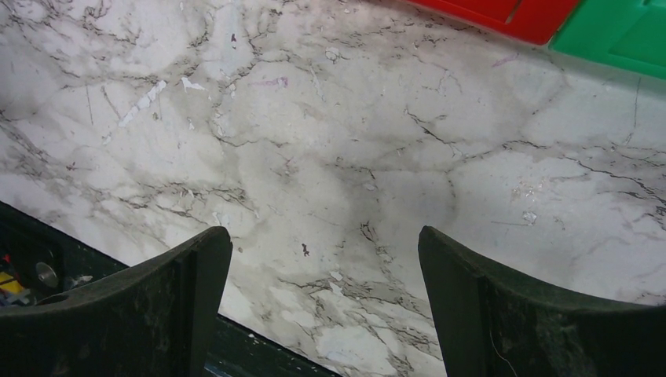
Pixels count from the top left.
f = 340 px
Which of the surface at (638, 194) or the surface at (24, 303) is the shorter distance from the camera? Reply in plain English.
The surface at (638, 194).
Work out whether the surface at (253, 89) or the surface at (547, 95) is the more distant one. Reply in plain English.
The surface at (253, 89) is further away.
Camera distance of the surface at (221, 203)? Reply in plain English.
About 23.9 cm.
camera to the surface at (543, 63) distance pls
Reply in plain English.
About 14.7 cm.
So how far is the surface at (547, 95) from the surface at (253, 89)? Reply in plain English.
About 15.2 cm apart.
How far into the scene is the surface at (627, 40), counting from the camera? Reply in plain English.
It's roughly 10.5 cm from the lens.
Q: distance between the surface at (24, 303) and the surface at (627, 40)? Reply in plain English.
approx 55.4 cm
